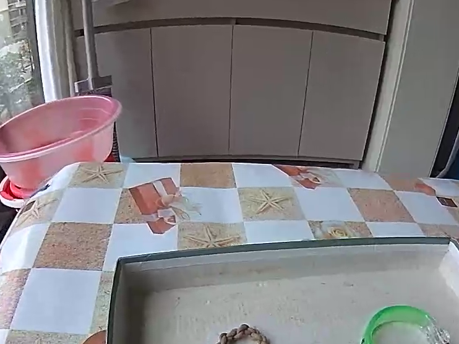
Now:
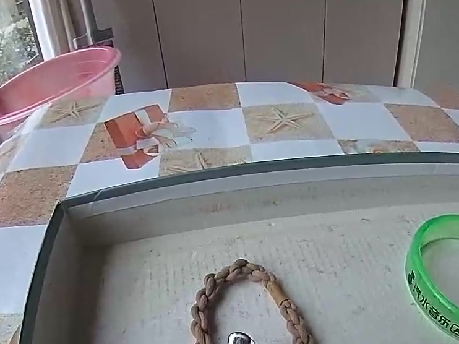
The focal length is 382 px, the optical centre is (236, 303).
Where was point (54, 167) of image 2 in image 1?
[93, 224]
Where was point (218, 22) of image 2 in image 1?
[209, 80]
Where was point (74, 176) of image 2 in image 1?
[111, 234]
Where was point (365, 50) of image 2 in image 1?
[342, 114]
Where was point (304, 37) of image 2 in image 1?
[287, 99]
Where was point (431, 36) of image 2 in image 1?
[404, 103]
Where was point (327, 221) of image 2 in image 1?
[298, 285]
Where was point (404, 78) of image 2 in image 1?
[375, 144]
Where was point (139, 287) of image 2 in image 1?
[172, 323]
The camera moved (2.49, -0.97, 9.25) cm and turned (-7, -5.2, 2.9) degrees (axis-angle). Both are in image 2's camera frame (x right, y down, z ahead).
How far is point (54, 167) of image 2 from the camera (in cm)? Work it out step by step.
Match in image 1: (93, 224)
Lens distortion: too large to triangulate
Depth ~ 24.9 cm
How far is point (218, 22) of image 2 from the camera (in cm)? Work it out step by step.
Match in image 1: (209, 80)
Lens distortion: too large to triangulate
Depth ~ 103.9 cm
